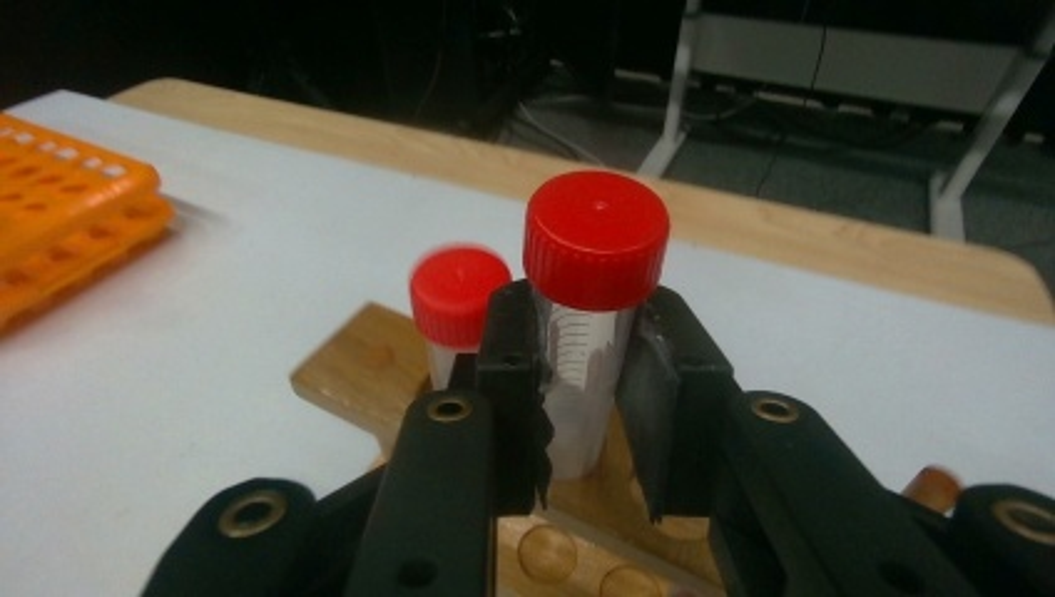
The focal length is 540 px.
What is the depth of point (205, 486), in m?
0.216
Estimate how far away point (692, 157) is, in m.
1.632
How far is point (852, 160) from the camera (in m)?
1.621
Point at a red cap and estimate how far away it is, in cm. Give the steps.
Location: (598, 222)
Edge pixels: (526, 241), (665, 241)
Size in pixels = 665 − 526 = 139 px
Real size ≈ 1.8 cm
Distance = focal length × real size ÷ size in pixels = 540 × 1.8 ÷ 139 = 7.0 cm
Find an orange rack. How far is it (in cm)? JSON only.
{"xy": [83, 205], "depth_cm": 28.6}
